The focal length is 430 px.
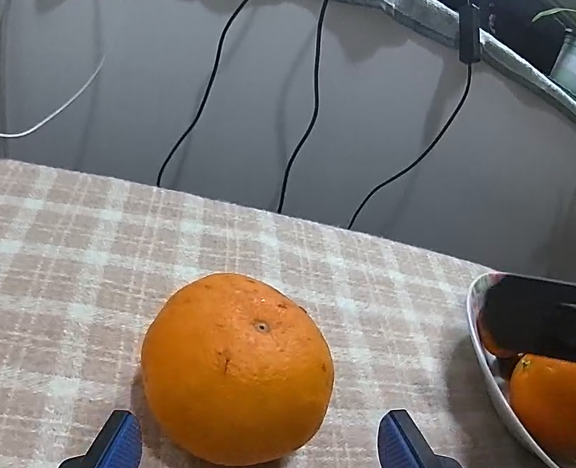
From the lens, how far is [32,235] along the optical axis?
198 mm

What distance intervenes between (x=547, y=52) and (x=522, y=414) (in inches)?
25.67

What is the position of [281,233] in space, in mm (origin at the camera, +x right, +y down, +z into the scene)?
(-4, -1, 279)

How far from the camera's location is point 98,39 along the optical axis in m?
0.358

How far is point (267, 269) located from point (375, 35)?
297 mm

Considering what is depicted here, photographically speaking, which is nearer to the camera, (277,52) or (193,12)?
(193,12)

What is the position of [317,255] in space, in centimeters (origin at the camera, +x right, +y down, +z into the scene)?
(1.9, 1.4, 27.8)

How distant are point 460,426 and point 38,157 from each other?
47.6cm

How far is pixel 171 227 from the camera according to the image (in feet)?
0.805

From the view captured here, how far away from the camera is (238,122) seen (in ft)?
1.466

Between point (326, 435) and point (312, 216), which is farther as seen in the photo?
point (312, 216)

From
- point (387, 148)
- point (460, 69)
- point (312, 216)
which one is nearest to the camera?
point (460, 69)

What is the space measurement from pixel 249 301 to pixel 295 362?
2.7 centimetres

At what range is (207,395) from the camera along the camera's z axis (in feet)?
0.396

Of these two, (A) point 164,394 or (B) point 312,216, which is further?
(B) point 312,216

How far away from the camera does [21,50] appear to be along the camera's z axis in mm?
341

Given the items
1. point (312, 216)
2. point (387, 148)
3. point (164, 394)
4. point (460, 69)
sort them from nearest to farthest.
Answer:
point (164, 394), point (460, 69), point (387, 148), point (312, 216)

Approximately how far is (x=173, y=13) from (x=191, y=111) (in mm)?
110

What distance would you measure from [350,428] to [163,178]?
0.371m

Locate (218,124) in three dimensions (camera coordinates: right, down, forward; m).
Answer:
(-0.073, -0.119, 0.444)

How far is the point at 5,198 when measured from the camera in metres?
0.210

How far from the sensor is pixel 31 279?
176mm

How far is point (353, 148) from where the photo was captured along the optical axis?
1.595 ft
